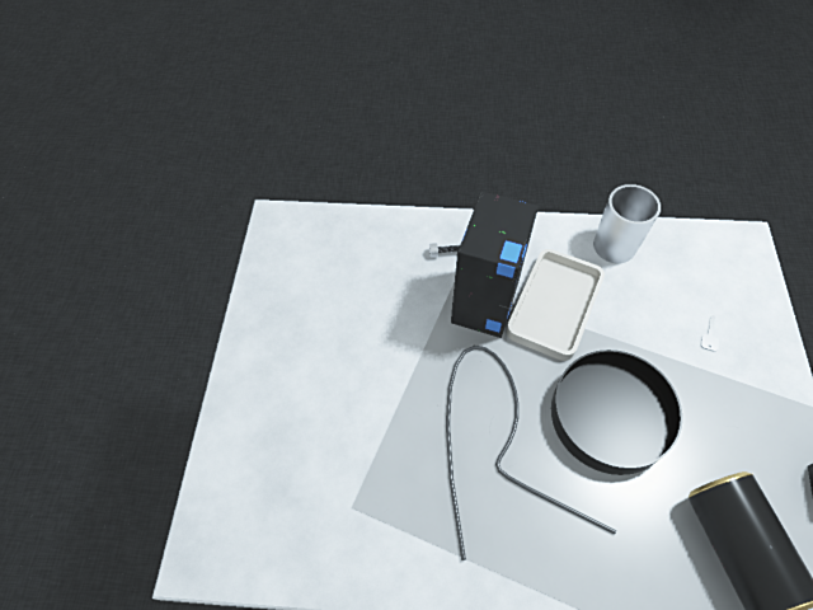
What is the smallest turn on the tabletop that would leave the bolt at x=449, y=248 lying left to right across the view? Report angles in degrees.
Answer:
roughly 5 deg
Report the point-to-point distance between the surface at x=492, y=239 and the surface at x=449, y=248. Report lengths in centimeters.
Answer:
roughly 17.1 cm
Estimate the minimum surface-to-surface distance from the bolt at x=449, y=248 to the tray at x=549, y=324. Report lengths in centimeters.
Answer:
roughly 8.2 cm
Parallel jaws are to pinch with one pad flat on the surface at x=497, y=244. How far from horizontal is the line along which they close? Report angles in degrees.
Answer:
roughly 90 deg
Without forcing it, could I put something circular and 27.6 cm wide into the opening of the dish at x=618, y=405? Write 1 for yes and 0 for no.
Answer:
0
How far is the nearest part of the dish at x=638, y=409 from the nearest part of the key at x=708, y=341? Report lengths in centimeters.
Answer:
roughly 8.3 cm
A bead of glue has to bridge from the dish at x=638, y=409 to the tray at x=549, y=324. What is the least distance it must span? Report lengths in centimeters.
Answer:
roughly 1.2 cm
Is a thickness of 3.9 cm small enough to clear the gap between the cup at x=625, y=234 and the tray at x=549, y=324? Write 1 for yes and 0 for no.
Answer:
0
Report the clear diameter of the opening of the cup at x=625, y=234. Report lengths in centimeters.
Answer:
roughly 5.5 cm
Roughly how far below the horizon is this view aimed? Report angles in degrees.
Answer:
roughly 60 deg
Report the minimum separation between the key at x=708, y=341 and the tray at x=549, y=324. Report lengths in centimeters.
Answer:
roughly 13.2 cm
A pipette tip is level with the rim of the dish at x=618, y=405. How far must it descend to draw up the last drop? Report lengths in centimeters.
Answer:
roughly 2.6 cm
